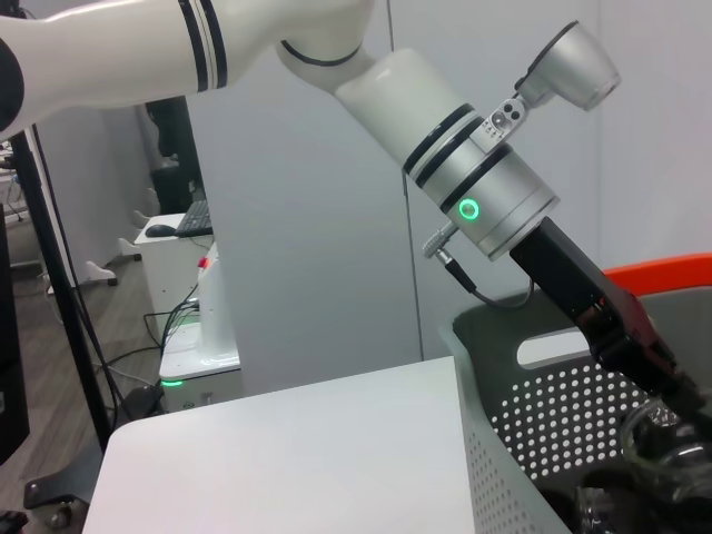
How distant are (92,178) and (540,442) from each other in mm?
3190

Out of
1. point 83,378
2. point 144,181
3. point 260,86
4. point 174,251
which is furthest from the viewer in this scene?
point 144,181

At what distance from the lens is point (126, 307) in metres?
2.98

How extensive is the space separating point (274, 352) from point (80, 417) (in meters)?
1.70

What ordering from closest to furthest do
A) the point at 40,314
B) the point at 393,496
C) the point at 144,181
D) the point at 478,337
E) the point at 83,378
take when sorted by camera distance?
1. the point at 478,337
2. the point at 393,496
3. the point at 83,378
4. the point at 40,314
5. the point at 144,181

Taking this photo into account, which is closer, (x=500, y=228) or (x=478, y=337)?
(x=500, y=228)

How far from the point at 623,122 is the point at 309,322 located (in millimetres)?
416

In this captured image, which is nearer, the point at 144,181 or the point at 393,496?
the point at 393,496

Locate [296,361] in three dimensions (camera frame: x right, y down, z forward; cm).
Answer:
(-8.2, 11.1, 83.6)

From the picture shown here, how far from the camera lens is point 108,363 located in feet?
8.13

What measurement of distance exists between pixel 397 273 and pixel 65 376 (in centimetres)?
213.7

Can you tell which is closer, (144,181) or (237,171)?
(237,171)

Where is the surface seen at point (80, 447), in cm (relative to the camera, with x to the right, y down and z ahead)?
(-86.6, 54.1, 208.7)

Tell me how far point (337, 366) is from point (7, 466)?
5.465ft

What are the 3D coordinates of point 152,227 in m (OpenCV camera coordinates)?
(-0.666, -0.140, 2.146)

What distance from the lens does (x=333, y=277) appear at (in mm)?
803

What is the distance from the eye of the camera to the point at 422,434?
2.195 ft

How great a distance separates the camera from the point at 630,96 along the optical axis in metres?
0.69

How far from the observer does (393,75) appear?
0.42 metres

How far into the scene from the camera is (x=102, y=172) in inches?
134.82

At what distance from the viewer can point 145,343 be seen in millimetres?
2600

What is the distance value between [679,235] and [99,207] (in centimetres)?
315.7

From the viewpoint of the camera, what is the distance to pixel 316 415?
72.3 centimetres
